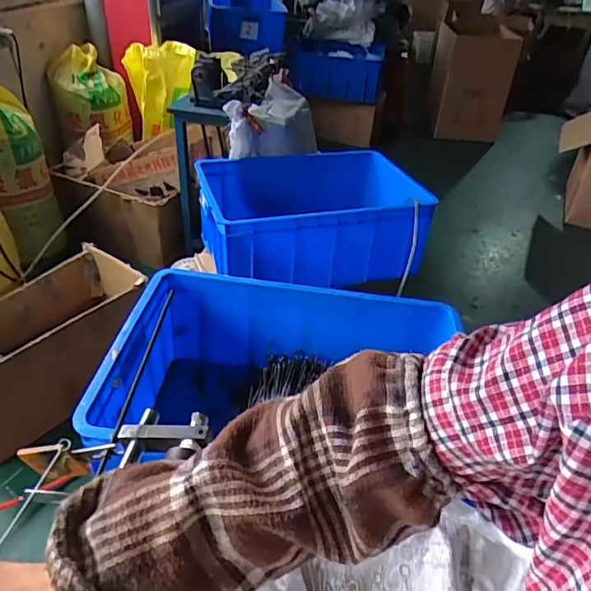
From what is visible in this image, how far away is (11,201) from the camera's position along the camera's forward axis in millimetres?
1547

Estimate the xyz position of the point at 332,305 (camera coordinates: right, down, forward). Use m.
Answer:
(0.074, 0.021, 1.006)

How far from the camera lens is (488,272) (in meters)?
2.08

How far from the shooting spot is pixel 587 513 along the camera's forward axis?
0.24m

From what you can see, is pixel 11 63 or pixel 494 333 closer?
pixel 494 333

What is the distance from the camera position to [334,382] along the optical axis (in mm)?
366

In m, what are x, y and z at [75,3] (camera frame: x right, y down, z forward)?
(-0.858, -1.138, 1.930)

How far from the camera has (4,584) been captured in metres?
0.32

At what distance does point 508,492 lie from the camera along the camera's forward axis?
12.35 inches

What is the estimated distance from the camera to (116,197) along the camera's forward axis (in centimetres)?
169.7

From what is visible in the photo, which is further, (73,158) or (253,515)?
(73,158)

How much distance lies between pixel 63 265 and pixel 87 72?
98.7 cm

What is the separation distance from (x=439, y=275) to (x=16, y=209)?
1.53m

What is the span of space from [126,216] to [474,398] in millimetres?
1656

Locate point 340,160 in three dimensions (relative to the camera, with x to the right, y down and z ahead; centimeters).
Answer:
(14.3, -42.8, 157.6)

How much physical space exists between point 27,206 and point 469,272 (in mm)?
1653

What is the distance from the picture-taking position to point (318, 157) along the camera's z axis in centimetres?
153.5

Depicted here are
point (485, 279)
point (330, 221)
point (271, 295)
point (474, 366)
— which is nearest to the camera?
point (474, 366)

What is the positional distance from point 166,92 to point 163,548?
2.00m

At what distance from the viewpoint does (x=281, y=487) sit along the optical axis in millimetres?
329

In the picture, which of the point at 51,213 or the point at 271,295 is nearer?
the point at 271,295

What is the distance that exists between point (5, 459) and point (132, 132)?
4.784ft

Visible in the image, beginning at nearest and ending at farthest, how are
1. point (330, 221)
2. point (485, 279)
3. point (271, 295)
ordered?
point (271, 295) → point (330, 221) → point (485, 279)
